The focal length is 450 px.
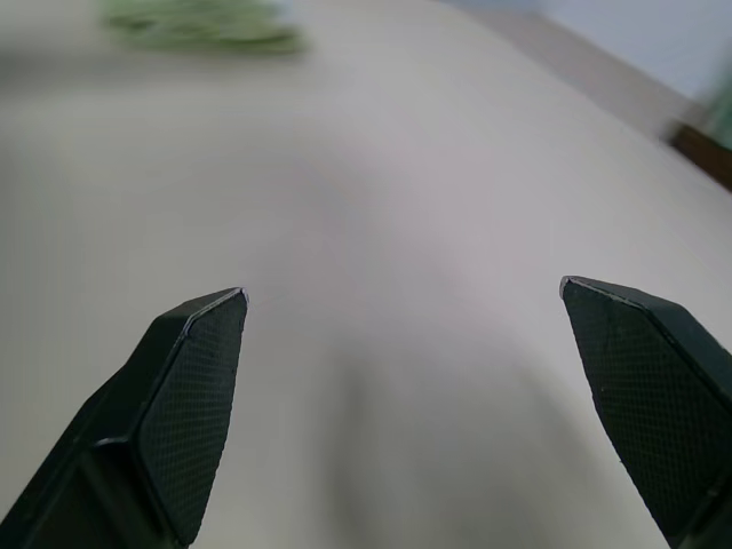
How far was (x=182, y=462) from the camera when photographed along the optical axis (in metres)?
0.067

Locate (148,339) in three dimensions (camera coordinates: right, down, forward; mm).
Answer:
(-32, 10, 69)

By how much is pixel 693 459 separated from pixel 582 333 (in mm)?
34

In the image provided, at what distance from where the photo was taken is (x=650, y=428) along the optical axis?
71mm

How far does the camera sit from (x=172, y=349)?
67mm

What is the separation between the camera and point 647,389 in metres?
0.072

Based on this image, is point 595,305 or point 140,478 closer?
point 140,478

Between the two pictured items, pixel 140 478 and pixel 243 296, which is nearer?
pixel 140 478

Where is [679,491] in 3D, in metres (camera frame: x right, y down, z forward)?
(0.047, 0.032, 0.065)

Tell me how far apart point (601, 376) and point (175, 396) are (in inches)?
3.01

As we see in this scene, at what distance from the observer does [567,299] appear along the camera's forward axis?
99mm

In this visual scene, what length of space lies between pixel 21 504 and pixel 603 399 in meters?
0.092

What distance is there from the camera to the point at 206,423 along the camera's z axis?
0.076 m

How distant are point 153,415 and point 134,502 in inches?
0.47

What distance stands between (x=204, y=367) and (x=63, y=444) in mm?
24

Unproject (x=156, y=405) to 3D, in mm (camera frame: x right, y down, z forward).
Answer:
(-28, 18, 60)

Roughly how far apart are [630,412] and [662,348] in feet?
0.051

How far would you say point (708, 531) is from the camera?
2.45 inches

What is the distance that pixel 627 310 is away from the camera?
0.077 meters

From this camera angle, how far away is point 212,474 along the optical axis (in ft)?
0.258
